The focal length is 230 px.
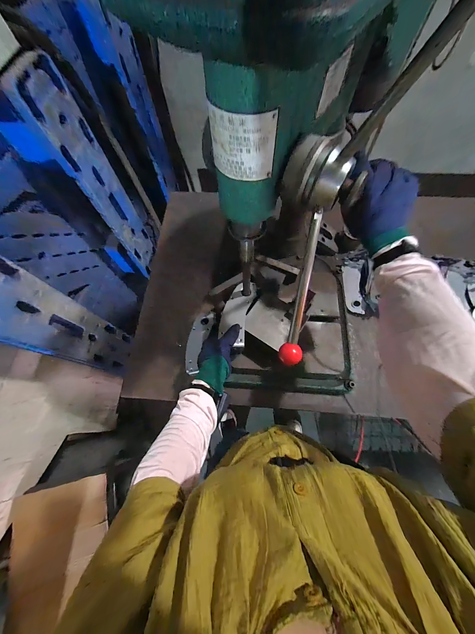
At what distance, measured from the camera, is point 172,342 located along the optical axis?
69.1 centimetres

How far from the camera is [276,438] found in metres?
0.413

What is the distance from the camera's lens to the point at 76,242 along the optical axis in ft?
2.480

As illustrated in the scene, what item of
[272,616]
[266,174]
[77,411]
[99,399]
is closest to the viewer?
[272,616]

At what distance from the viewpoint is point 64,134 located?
0.537 metres

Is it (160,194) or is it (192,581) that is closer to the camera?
(192,581)

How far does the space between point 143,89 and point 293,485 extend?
47.93 inches

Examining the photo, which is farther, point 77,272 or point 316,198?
point 77,272

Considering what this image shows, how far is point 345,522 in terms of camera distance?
0.641 ft

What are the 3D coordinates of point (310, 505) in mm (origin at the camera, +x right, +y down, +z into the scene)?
(69, 177, 214)

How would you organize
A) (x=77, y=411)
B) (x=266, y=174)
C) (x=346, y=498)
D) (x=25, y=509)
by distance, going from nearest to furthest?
(x=346, y=498)
(x=266, y=174)
(x=25, y=509)
(x=77, y=411)

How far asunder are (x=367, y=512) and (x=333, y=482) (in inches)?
1.38

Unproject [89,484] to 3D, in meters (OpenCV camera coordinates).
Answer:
(-0.446, 0.502, 0.682)

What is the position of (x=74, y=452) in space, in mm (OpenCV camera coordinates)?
(-835, 691, 1160)

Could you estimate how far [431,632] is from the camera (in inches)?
5.19

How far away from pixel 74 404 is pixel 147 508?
32.85 inches

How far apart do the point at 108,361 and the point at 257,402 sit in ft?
1.948

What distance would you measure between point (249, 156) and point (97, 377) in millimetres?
1102

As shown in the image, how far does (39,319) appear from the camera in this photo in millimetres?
548

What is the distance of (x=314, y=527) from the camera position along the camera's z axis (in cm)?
19.4

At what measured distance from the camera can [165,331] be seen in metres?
0.696

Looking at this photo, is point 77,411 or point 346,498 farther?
point 77,411

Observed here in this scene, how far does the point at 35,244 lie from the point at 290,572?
83.8 cm
